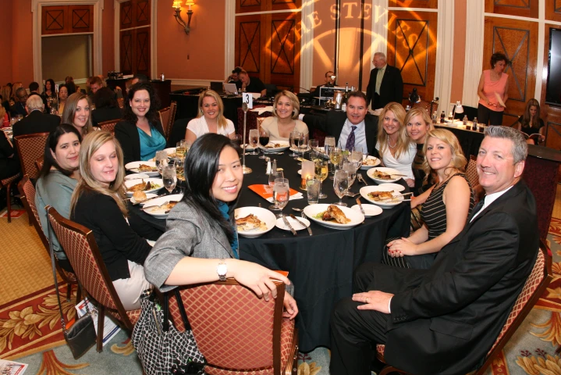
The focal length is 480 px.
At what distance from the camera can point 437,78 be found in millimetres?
8101

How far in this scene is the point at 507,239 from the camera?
1751 mm

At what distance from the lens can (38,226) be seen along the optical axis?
8.59ft

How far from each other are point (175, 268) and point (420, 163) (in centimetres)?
246

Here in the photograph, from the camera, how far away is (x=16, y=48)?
12.8 meters

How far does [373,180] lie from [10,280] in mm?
2789

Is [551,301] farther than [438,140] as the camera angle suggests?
Yes

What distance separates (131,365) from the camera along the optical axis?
259 cm

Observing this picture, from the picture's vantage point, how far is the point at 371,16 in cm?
857

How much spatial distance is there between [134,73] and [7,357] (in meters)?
11.9

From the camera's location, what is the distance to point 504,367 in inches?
104

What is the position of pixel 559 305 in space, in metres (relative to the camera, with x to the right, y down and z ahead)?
(1.93, 0.82, 3.32)

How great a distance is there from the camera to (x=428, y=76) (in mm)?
8208

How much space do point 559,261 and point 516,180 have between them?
99.6 inches

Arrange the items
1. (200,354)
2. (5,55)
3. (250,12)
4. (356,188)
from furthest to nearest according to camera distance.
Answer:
(5,55), (250,12), (356,188), (200,354)

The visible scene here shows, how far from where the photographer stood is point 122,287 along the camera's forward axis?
2.29 metres

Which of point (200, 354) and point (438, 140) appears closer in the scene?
point (200, 354)

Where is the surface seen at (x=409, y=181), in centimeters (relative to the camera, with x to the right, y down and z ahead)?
(98, -4, 364)

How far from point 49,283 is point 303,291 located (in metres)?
2.16

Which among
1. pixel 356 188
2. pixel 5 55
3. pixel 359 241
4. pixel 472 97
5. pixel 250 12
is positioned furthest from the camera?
pixel 5 55

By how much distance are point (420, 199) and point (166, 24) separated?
1061 cm

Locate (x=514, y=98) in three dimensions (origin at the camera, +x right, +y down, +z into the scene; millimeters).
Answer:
(3639, -1377, 7436)

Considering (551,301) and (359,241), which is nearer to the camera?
(359,241)
